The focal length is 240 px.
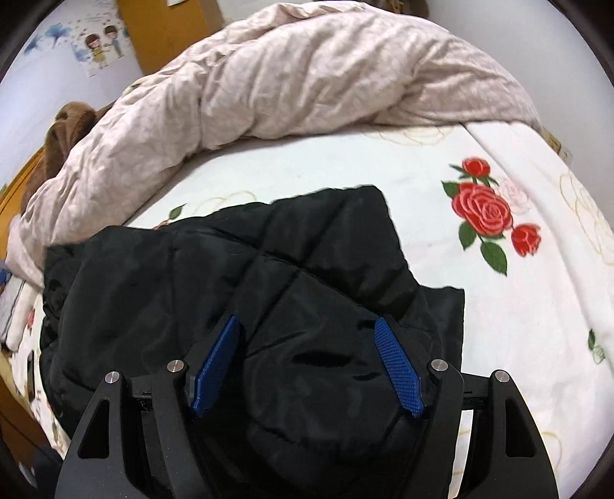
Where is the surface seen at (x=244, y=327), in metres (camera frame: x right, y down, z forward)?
(-0.034, 0.040, 0.126)

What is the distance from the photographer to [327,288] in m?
0.137

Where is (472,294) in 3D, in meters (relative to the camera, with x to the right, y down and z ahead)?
(0.164, 0.036, 0.188)

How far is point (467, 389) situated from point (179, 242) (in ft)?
0.595

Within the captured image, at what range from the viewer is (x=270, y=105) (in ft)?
1.199

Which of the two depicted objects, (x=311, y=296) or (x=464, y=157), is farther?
(x=464, y=157)

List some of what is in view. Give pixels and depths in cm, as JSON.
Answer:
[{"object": "black quilted jacket", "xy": [192, 276], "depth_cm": 13.9}, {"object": "white rose-print bed sheet", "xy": [499, 326], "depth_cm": 16.0}]

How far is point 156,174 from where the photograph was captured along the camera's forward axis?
41.4 cm

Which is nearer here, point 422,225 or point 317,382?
point 317,382

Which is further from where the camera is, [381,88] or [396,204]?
[381,88]

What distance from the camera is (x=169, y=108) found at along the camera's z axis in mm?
353

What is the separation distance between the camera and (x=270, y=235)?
0.148 metres

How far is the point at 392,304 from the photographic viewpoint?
0.136 metres

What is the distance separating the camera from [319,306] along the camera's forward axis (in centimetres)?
13.0

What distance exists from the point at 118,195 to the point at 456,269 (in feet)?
1.953

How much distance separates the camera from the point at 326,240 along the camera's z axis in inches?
5.62

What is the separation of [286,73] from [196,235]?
35.9 centimetres

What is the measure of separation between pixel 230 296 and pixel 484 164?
384 mm
